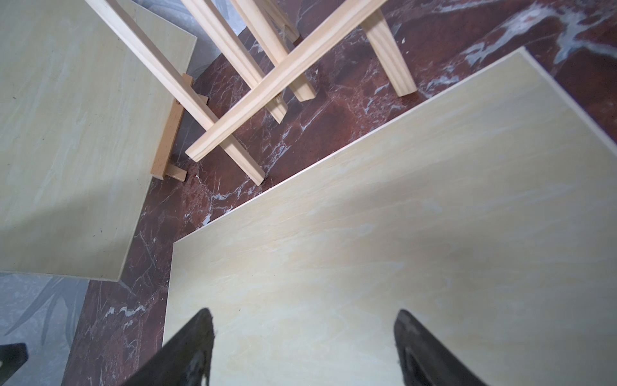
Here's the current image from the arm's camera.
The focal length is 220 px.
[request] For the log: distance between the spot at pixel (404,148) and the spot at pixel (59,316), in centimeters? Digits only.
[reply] 90.3
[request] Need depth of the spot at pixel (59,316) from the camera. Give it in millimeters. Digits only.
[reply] 581
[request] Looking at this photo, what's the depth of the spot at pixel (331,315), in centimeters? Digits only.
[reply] 17.2
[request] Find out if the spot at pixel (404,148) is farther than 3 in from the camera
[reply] yes
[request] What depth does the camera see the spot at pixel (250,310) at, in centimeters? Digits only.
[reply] 22.4
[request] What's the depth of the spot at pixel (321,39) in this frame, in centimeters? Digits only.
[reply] 15.1
